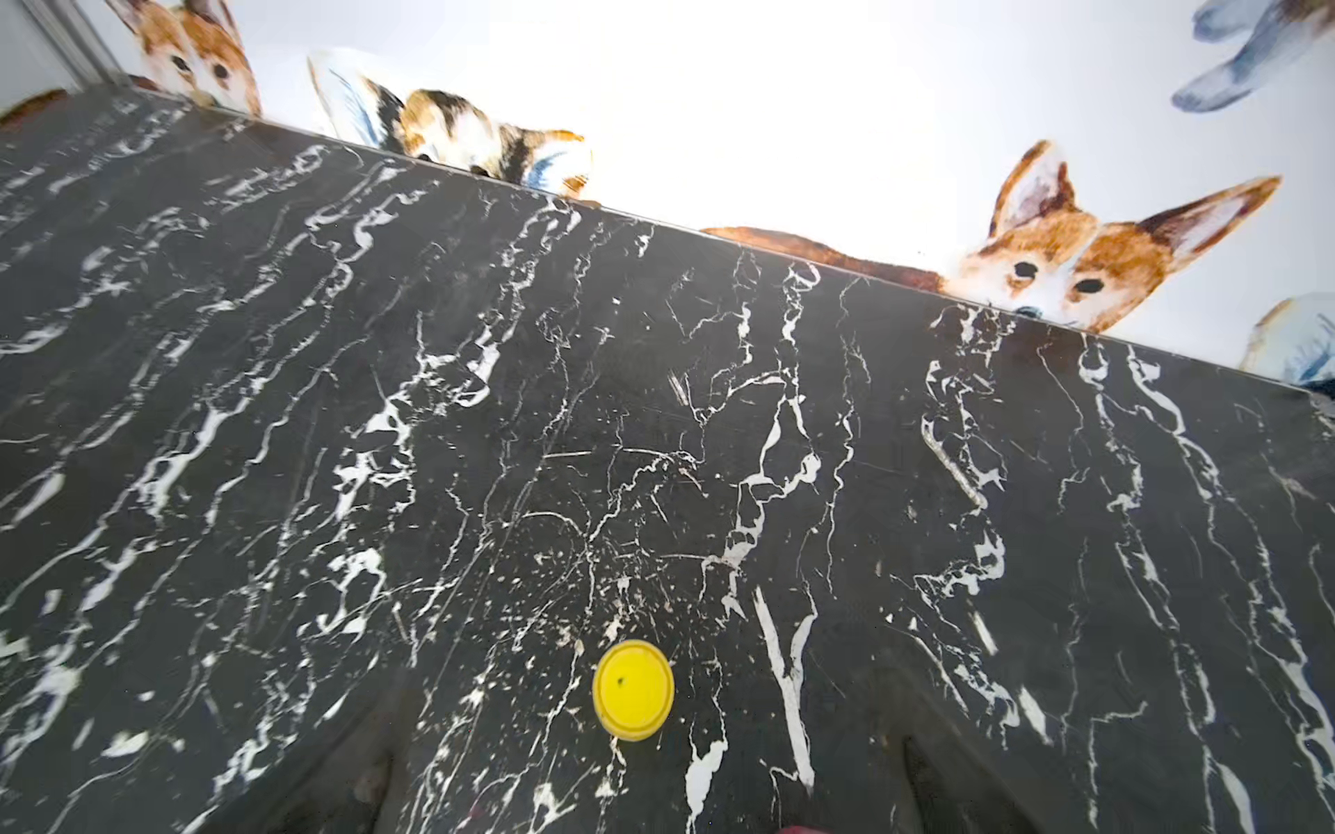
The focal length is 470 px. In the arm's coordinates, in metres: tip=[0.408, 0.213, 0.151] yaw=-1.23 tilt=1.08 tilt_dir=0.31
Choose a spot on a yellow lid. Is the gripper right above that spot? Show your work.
Yellow lid: at (633, 679)
Going straight down, the gripper lands at: (635, 730)
Error right in the image ~ -0.002 m
Error up in the image ~ 0.016 m
Image right, in the arm's axes = (cos(yaw), sin(yaw)) = (cos(-1.23), sin(-1.23)) = (0.334, -0.942)
Image up, in the arm's axes = (-sin(yaw), cos(yaw)) = (0.942, 0.334)
Move = error right * image right + error up * image up = -0.002 * (0.334, -0.942) + 0.016 * (0.942, 0.334) = (0.014, 0.007) m
Goal = tip + move = (0.408, 0.213) + (0.014, 0.007) = (0.422, 0.220) m
Length of the move = sqrt(0.014**2 + 0.007**2) = 0.016 m
Lined up (within 0.02 m)? 0.016 < 0.02, so yes
